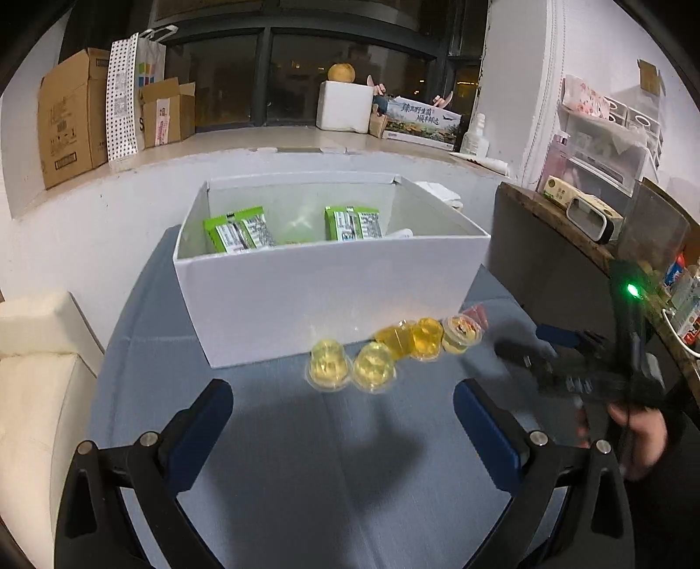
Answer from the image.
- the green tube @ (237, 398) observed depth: Can't see any green tube.
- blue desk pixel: (306, 482)
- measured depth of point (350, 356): 0.259 metres.
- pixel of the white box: (328, 301)
